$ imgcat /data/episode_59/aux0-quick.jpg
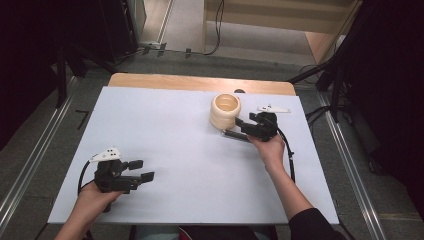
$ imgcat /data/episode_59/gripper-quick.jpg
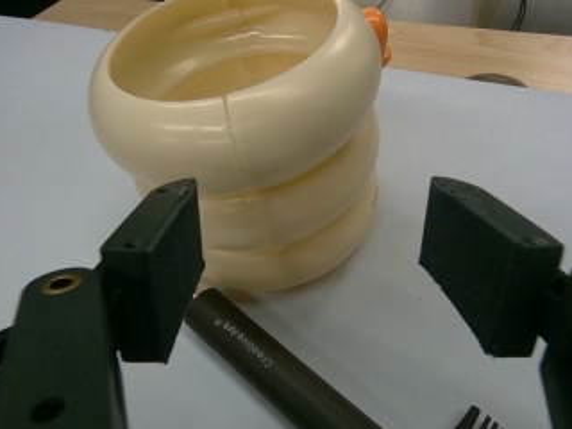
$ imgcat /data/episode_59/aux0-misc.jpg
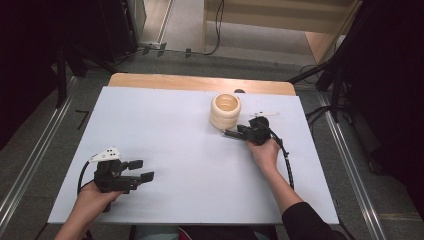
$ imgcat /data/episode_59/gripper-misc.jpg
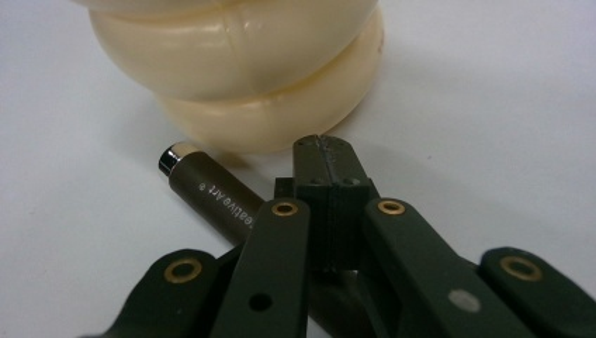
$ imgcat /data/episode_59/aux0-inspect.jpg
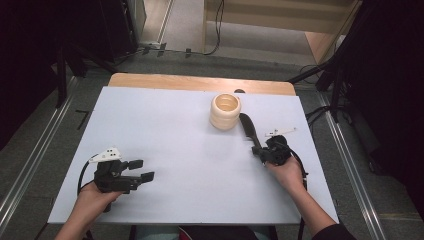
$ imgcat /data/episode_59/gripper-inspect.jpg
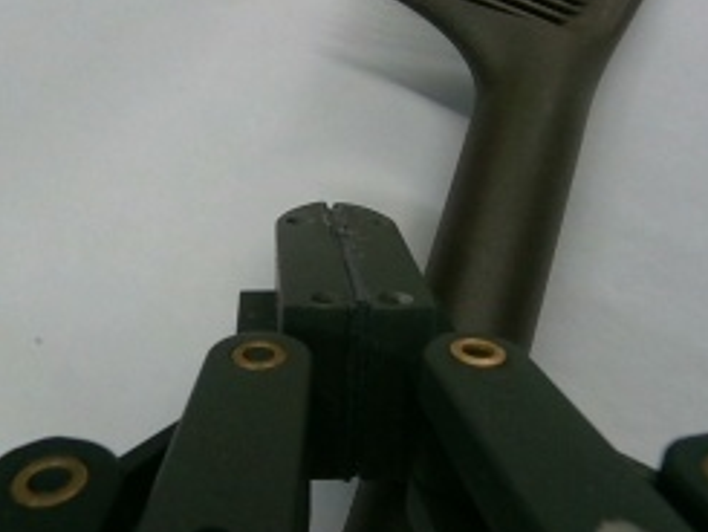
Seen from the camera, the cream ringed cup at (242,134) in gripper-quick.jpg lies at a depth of four inches.
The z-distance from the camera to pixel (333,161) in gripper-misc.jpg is three inches.
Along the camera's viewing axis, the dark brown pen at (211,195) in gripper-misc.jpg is four inches out.
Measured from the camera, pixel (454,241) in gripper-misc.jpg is four inches away.
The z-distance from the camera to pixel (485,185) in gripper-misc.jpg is four inches.
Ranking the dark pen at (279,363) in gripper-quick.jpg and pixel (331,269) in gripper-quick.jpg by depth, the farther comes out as pixel (331,269) in gripper-quick.jpg.
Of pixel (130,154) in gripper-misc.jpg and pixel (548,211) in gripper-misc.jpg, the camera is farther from pixel (130,154) in gripper-misc.jpg.
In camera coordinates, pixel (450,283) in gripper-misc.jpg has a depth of two inches.
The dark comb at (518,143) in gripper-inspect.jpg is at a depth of four inches.
